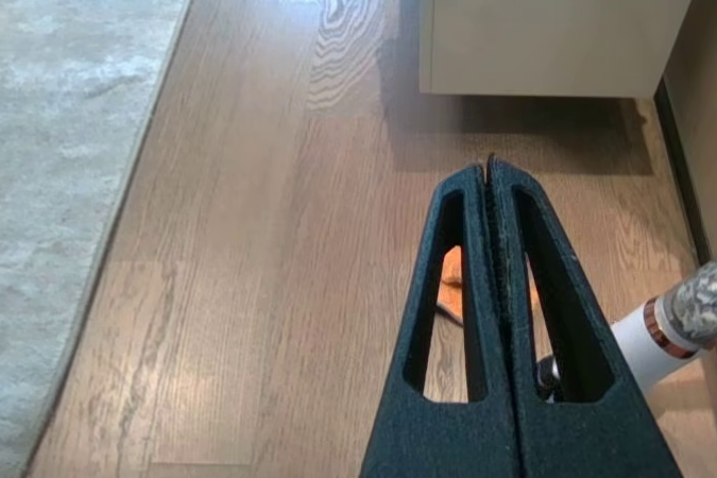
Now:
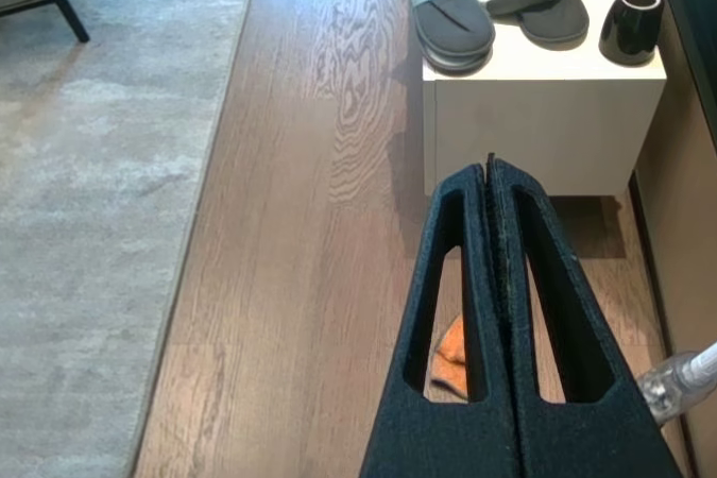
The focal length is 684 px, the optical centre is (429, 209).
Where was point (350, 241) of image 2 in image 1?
[330, 151]
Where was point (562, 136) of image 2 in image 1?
[585, 12]
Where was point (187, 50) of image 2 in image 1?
out of view
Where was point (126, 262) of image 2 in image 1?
[65, 169]
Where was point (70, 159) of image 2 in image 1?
[7, 58]
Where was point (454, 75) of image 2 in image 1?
out of view
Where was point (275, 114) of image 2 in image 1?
[248, 16]
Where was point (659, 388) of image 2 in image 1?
out of view
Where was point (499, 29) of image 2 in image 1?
out of view
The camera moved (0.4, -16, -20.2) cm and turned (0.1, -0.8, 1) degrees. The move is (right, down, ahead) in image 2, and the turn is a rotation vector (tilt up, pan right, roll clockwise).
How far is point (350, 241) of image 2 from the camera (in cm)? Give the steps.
Match in image 1: (330, 151)
Lens distortion: small
Corrected for the turn = (330, 151) rotated by (-0.1, 0.8, -1) degrees = (339, 154)
Disparity in y = 154 - 241 = -87 px
Pixels from centre = 154 - 209 = -55 px
Depth = (focal length * move down - pixels from centre * move ahead) / disparity = (684 * (-16) - (-55) * (-20.2)) / (-87) = (-10944 - 1111) / (-87) = -12055 / (-87) = 138.6 cm
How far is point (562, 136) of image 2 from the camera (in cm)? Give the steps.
Match in image 1: (585, 12)
Lens distortion: small
Corrected for the turn = (585, 12) rotated by (-0.1, 0.8, -1) degrees = (592, 10)
Disparity in y = 10 - 136 = -126 px
Pixels from centre = 10 - 209 = -199 px
Depth = (focal length * move down - pixels from centre * move ahead) / disparity = (684 * (-16) - (-199) * (-20.2)) / (-126) = (-10944 - 4019.8) / (-126) = -14963.8 / (-126) = 118.8 cm
